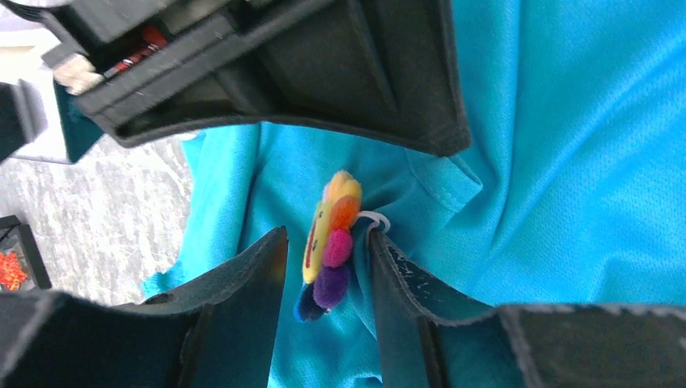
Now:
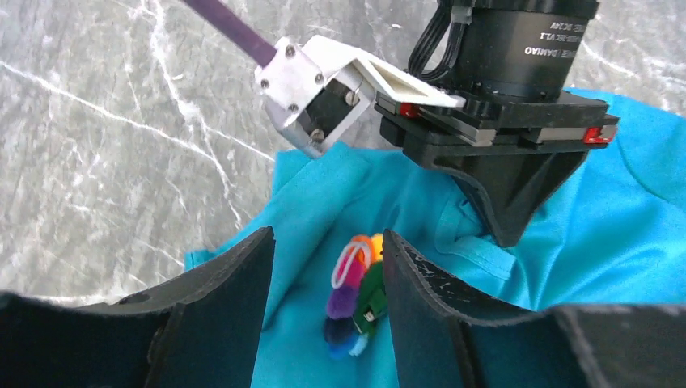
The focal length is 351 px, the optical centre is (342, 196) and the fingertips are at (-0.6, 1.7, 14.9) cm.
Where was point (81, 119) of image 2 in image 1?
[71, 175]
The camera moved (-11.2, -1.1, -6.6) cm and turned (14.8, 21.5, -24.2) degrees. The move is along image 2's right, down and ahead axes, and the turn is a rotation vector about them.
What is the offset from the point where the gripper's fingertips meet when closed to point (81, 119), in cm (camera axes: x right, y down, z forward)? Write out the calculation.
In image 1: (71, 175)
Lens distortion: small
Without the rotation = (71, 175) rotated by (-14.8, -21.5, 24.2) degrees = (-187, 79)
Parallax in x = -187 − 81 = -268 px
Pixels from centre = -187 − 342 = -529 px
Depth = (focal length × move right − pixels from centre × move ahead) / parallax = (351 × (-11.2) − (-529) × (-6.6)) / (-268) = (-3931.2 − 3491.4) / (-268) = -7422.6 / (-268) = 27.7 cm
Right of the camera ≈ -20.9 cm
Down from the camera ≈ -6.2 cm
Offset = (right, down, depth) − fingertips = (-20.9, -6.2, 27.7) − (-0.6, 1.7, 14.9) = (-20.3, -7.9, 12.8) cm
Between the fingers? no
